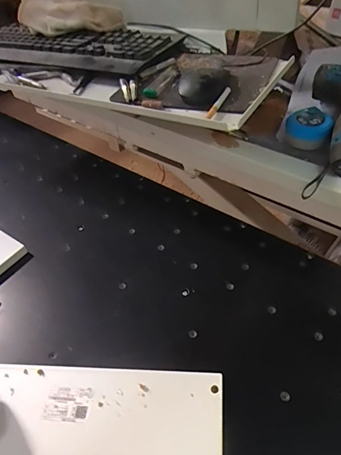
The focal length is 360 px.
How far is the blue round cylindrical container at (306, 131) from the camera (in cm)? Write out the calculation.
Edge pixels: (284, 126), (333, 126)
Actual span ≈ 7.4 cm
Span in pixels = 333 − 284 = 49 px
Depth = focal length × actual span / span in pixels = 360 × 7.4 / 49 = 54.4 cm
